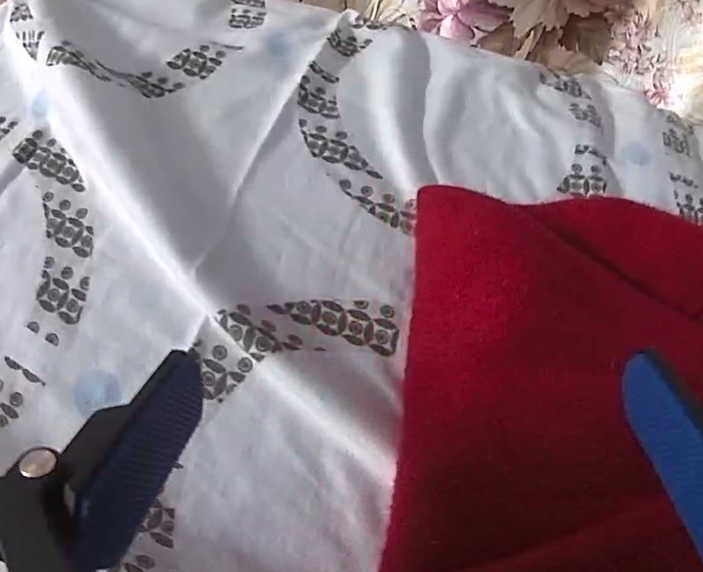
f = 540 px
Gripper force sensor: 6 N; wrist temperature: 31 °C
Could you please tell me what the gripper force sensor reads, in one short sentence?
The gripper force sensor reads 6 N.
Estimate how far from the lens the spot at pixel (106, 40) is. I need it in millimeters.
232 mm
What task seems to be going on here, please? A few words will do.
Possibly picking up or folding cloth
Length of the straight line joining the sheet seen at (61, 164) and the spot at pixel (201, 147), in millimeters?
63 mm
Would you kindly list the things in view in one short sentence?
I can see a red cloth, a white patterned fabric, some floral fabric and two blue gripper fingers.
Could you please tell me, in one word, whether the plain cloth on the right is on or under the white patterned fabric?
On
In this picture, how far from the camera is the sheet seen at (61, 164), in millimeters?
200 mm
